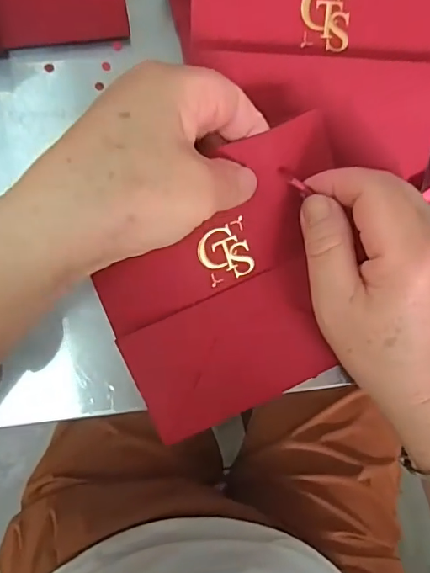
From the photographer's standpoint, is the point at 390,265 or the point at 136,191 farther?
the point at 390,265

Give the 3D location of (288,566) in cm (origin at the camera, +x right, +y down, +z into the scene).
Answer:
(5.8, 22.2, 36.6)

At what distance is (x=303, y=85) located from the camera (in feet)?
0.850

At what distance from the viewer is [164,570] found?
14.13 inches

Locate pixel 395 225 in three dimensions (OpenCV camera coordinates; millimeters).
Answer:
(78, -26, 204)

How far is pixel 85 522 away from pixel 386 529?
27.4cm

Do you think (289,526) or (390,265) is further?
(289,526)

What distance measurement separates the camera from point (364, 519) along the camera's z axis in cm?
42.8

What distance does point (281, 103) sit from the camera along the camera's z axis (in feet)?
0.853

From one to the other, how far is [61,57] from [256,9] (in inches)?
4.40

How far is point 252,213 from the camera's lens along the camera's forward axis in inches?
9.53

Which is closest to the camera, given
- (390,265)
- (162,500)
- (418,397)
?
(390,265)

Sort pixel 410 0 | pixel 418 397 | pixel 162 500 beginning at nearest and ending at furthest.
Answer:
pixel 418 397 → pixel 410 0 → pixel 162 500

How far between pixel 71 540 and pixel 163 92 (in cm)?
36.8

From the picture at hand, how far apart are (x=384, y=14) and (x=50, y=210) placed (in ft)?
0.689

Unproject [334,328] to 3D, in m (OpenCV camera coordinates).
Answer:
(0.057, 0.020, 0.222)

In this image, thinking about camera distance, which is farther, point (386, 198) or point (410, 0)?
point (410, 0)

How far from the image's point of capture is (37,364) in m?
0.318

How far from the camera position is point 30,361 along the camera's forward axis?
312 mm

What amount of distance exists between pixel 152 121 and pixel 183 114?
0.053ft

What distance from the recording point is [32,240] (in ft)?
0.525

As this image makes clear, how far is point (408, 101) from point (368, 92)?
24 mm

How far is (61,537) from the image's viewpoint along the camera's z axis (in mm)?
394
